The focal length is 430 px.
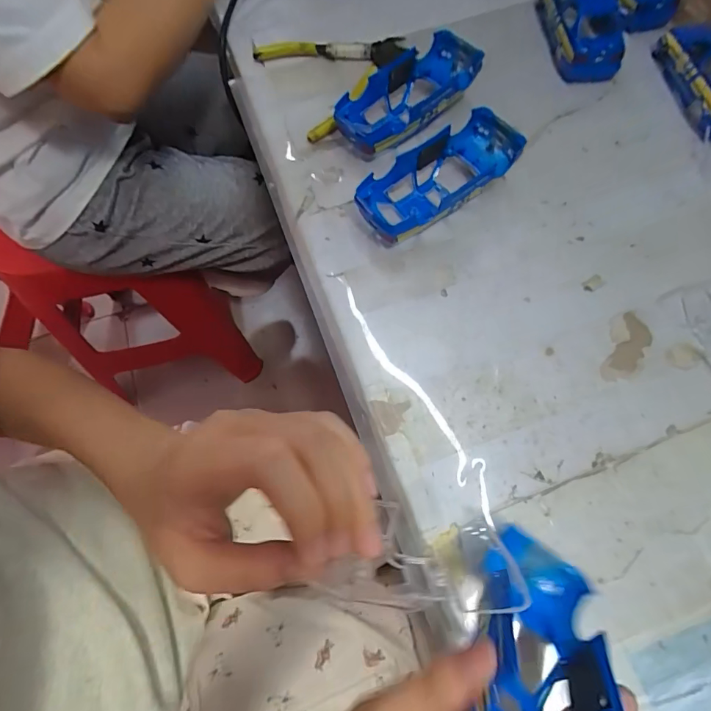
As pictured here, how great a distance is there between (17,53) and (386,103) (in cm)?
30.1

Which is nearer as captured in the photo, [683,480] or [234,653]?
[683,480]

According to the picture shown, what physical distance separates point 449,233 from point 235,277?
66.4 cm

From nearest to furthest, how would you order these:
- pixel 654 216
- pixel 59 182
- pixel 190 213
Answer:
pixel 654 216 < pixel 59 182 < pixel 190 213

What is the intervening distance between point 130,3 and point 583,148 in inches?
17.62

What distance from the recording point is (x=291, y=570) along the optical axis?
0.483ft

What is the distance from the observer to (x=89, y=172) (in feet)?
1.710

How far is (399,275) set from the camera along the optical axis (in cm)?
32.2

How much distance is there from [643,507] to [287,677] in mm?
328

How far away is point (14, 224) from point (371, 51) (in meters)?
0.474

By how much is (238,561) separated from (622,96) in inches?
19.25

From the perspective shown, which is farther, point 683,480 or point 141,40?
point 141,40

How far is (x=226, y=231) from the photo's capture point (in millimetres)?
603

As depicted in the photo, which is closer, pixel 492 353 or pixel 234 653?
pixel 492 353

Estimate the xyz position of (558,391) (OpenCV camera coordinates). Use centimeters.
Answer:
(13.3, 2.3, 28.0)

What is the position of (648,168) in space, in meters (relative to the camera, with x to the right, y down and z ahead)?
(0.245, -0.156, 0.357)

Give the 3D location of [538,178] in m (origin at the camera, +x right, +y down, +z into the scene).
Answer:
(0.150, -0.145, 0.350)

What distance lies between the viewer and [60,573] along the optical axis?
1.014 ft

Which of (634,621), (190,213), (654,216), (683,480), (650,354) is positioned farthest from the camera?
(190,213)

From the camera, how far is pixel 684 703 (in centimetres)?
21.2

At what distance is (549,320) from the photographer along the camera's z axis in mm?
301

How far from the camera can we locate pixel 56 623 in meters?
0.299

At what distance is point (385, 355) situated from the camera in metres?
0.294
